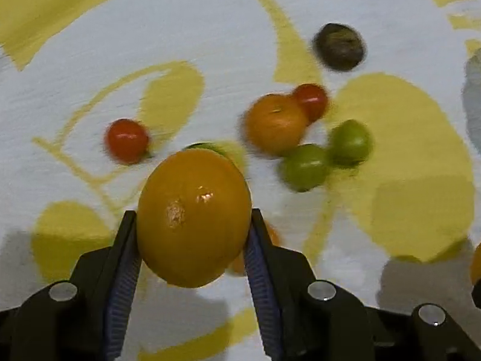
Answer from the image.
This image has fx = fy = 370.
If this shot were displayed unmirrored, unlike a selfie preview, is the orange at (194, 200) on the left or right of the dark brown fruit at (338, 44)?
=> left
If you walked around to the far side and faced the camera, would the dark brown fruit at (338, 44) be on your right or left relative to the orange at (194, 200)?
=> left
